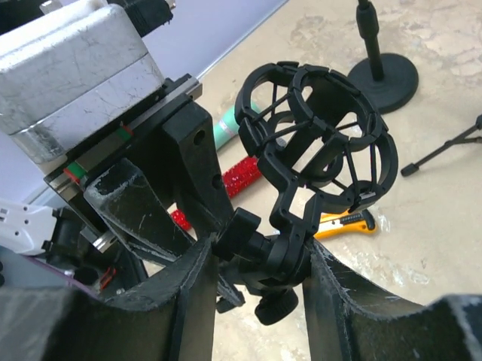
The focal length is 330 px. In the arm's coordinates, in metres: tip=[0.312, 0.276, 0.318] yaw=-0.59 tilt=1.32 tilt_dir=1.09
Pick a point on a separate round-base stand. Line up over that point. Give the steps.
Separate round-base stand: pixel (390, 93)
Spot straight below the gripper: (363, 313)
Gap right in the image ≈ 0.085 m
Gap up in the image ≈ 0.299 m
Image right, in the arm's axes = (cos(yaw), sin(yaw)) = (cos(-0.59), sin(-0.59)) = (0.831, -0.556)
Image up, in the arm's axes = (-sin(yaw), cos(yaw)) = (0.556, 0.831)
Move = gap right × image right + gap up × image up = 0.085 × (0.831, -0.556) + 0.299 × (0.556, 0.831) = (0.237, 0.201) m
Target = tip + move = (0.312, 0.276) + (0.237, 0.201) = (0.549, 0.477) m
Distance to move = √(0.237² + 0.201²) = 0.311 m
Lined up before moving (within 0.02 m)? 0.311 ≥ 0.02, so no
